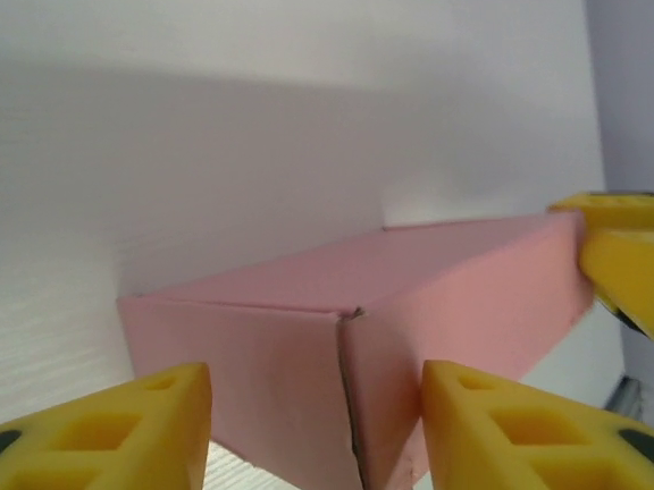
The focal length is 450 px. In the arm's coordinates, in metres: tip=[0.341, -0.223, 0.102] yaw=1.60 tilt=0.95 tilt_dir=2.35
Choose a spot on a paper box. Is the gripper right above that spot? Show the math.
Paper box: pixel (461, 278)
Going straight down, the gripper lands at: (307, 386)
Offset right in the picture ≈ 0.030 m
Offset up in the picture ≈ 0.022 m
Picture right, in the arm's axes = (cos(yaw), sin(yaw)) = (cos(1.60), sin(1.60)) = (-0.029, 1.000)
Picture up, in the arm's axes = (-sin(yaw), cos(yaw)) = (-1.000, -0.029)
Move = offset right × picture right + offset up × picture up = 0.030 × (-0.029, 1.000) + 0.022 × (-1.000, -0.029) = (-0.023, 0.029) m
Goal = tip + move = (0.341, -0.223) + (-0.023, 0.029) = (0.318, -0.194) m
Length of the move = √((-0.023)² + 0.029²) = 0.037 m
Lined up (within 0.02 m)? 0.037 ≥ 0.02, so no
